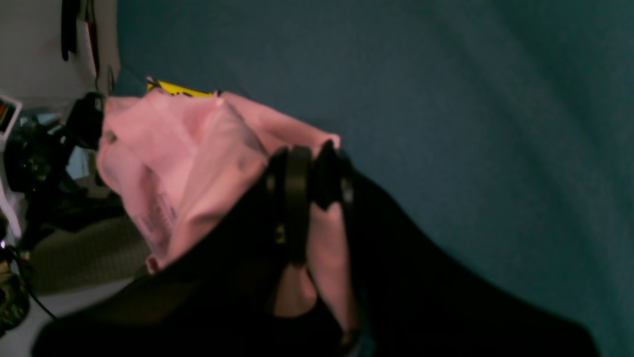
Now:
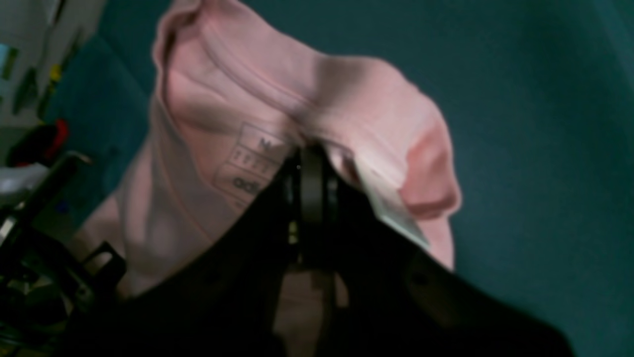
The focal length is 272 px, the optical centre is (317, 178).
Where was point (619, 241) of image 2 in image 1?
[419, 14]
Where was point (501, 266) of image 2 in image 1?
[350, 84]
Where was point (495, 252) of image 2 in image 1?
[344, 75]
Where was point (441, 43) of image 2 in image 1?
out of view
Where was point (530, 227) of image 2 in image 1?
[361, 41]
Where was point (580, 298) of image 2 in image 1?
[403, 79]
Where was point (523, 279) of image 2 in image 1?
[365, 86]
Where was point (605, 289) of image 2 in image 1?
[417, 62]
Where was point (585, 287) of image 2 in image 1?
[404, 68]
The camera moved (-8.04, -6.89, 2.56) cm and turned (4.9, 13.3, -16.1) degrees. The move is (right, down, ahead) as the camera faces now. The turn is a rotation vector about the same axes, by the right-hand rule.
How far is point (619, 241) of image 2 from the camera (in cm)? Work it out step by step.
Same point in image 1: (419, 14)
Lens distortion: too large to triangulate
Estimated depth ≈ 9.7 cm
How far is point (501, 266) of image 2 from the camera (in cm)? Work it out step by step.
Same point in image 1: (350, 84)
Lens distortion: small
Corrected for the turn = (350, 84) rotated by (-4.9, -13.3, 16.1) degrees = (308, 114)
Parallax in x = 308 - 501 = -193 px
Pixels from centre = 308 - 317 = -9 px
Depth = (focal length * move right - pixels from centre * move ahead) / parallax = (272 * (-8.04) - (-9) * 2.56) / (-193) = (-2186.88 - (-23.04)) / (-193) = -2163.84 / (-193) = 11.2 cm
